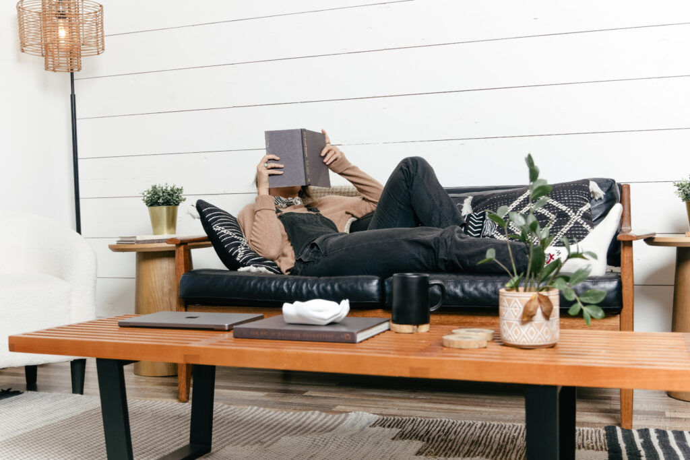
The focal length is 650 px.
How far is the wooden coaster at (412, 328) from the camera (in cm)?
134.2
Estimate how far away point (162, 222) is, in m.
2.92
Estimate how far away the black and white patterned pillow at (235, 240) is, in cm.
250.4
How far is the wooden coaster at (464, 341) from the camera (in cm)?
115.6
